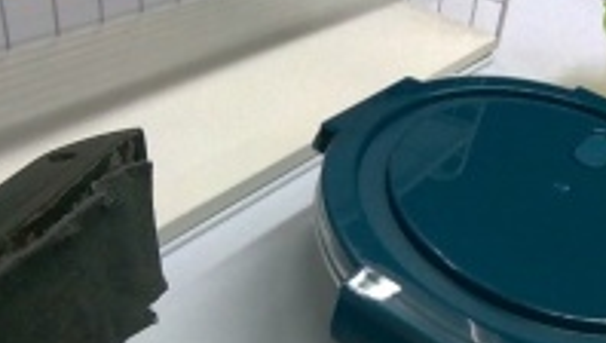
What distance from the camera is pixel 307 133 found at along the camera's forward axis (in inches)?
12.41

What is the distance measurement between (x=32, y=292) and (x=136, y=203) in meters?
0.022

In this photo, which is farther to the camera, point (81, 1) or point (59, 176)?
point (81, 1)

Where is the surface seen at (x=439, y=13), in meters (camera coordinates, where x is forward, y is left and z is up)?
(0.439, -0.093, 0.107)

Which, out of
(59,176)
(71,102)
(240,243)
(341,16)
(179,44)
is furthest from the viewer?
(341,16)

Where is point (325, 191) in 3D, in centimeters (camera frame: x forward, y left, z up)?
(19.5, -0.7, -0.6)

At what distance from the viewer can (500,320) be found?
0.161m

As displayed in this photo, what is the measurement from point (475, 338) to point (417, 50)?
264 mm

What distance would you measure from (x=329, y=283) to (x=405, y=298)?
0.097 meters

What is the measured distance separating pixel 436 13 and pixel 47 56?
0.236m

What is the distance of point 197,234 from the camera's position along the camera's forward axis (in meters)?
0.275

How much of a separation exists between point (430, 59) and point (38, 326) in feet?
1.106

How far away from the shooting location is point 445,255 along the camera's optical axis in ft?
0.571

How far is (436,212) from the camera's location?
188mm

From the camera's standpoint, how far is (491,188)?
0.652 feet

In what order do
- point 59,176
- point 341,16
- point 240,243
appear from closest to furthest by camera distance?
1. point 59,176
2. point 240,243
3. point 341,16

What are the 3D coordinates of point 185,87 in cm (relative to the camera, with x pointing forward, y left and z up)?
(34.1, 5.6, 4.2)

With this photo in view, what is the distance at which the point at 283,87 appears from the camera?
1.139ft

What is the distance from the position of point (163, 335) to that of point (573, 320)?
0.138 m

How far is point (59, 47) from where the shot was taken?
1.193 feet

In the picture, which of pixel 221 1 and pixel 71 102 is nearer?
pixel 71 102

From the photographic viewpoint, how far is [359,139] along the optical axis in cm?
21.6
